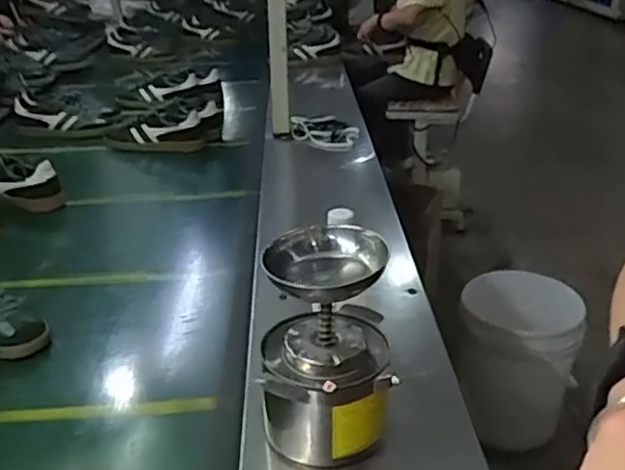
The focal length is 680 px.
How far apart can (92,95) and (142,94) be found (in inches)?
16.09

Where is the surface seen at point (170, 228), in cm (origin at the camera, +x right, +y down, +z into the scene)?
(-32.1, -1.4, 153.6)

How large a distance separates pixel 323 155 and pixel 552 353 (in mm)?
808

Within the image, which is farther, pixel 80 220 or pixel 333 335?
pixel 80 220

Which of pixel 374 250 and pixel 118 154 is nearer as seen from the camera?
pixel 374 250

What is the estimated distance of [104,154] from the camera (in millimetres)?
1978

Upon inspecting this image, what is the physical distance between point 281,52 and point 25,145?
0.83 meters

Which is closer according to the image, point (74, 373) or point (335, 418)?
point (335, 418)

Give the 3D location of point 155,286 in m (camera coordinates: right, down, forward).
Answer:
(-0.271, 0.090, 1.168)

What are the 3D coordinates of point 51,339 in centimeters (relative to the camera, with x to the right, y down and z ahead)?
(-39.8, 16.1, 103.3)

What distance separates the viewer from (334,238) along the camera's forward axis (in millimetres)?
736

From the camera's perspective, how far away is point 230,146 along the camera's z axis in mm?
2040

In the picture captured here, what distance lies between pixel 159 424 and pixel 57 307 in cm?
36.2

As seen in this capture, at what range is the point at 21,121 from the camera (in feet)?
7.12

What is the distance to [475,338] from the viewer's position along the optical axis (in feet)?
5.59

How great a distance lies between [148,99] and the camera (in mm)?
2469

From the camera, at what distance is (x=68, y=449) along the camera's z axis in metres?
0.81

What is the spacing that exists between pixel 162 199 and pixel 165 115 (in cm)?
56.2

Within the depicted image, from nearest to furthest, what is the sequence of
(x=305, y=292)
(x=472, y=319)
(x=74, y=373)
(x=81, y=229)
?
1. (x=305, y=292)
2. (x=74, y=373)
3. (x=81, y=229)
4. (x=472, y=319)

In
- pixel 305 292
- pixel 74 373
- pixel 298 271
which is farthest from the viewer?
pixel 74 373

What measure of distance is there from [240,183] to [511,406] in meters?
1.01

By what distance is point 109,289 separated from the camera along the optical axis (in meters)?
1.17

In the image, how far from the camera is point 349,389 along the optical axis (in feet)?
2.22
